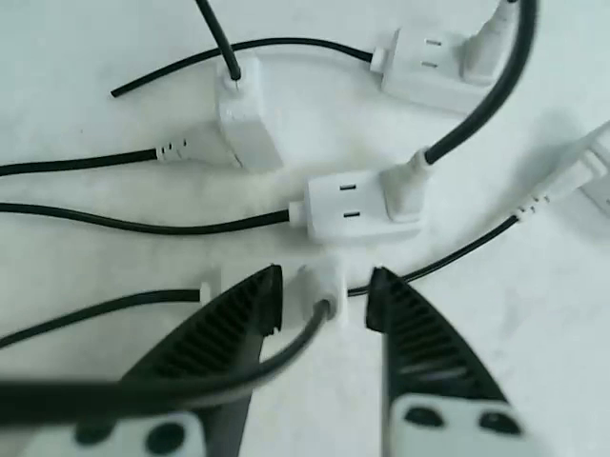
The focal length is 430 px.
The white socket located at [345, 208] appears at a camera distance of 17.9 cm.
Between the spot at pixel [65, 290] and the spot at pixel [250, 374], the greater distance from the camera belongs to the spot at pixel [65, 290].
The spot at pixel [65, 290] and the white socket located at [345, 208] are 12.9 cm apart.
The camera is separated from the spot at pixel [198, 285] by 19.3 cm.
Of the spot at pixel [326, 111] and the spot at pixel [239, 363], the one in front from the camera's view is the spot at pixel [239, 363].
